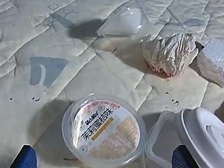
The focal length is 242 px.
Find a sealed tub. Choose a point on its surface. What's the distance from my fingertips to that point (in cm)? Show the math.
Where the fingertips would meet: pixel (101, 150), depth ≈ 13.1 cm
Sealed tub: pixel (103, 132), depth ≈ 20.0 cm
Ahead = object depth - fingertip depth = 20.0 - 13.1 = 6.9 cm
Right of the fingertips ≈ 0.1 cm
Down from the fingertips ≈ 0.3 cm
Total distance = sqrt(ahead^2 + right^2 + down^2) = sqrt(6.9^2 + 0.1^2 + 0.3^2) = 6.9 cm
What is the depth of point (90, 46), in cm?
30.1
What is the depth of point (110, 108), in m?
0.21
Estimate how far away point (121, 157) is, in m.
0.18
